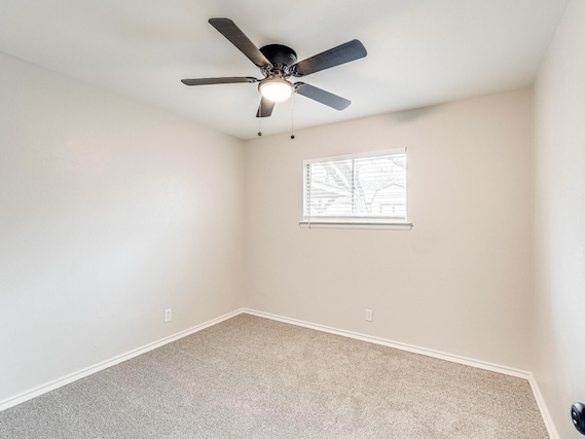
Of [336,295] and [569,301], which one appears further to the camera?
[336,295]

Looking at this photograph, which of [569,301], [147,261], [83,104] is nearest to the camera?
[569,301]

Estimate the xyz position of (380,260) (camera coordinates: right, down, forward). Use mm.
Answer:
(903, 419, 2938)

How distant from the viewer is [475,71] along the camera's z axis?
2.07 metres

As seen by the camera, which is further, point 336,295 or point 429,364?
point 336,295

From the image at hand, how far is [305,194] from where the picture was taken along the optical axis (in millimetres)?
3471

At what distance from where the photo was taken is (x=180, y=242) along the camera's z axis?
10.2 ft

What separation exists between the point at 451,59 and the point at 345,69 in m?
0.70

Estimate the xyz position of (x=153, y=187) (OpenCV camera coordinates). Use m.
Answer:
(-1.35, -0.31, 2.83)

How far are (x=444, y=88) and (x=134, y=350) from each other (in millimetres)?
3529

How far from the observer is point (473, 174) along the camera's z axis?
97.8 inches

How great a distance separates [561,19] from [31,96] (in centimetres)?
331

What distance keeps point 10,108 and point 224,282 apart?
8.21 feet

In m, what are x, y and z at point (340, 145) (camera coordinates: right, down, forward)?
(0.54, -0.82, 3.19)

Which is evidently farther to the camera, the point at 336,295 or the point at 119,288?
the point at 336,295

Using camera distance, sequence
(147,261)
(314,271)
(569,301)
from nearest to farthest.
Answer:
1. (569,301)
2. (147,261)
3. (314,271)

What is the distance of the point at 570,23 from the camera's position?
140cm

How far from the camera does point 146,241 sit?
9.17 feet

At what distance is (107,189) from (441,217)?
116 inches

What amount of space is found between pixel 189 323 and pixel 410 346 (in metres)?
2.32

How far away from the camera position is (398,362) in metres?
2.55

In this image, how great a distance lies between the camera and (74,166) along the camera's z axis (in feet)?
7.49

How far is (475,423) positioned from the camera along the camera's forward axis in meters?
1.79
